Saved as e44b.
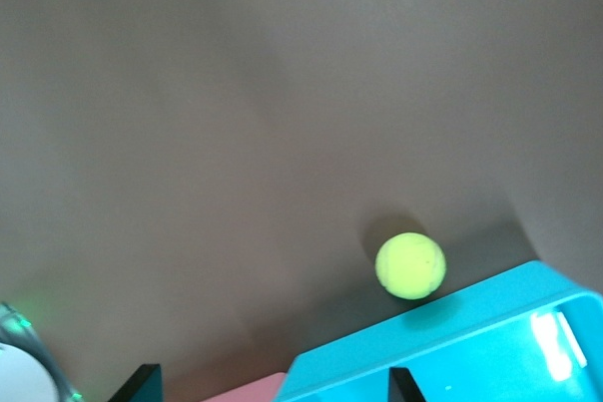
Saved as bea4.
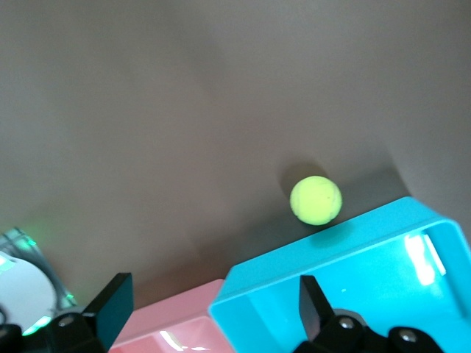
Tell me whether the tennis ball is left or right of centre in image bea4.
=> right
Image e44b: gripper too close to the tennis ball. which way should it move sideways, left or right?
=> left
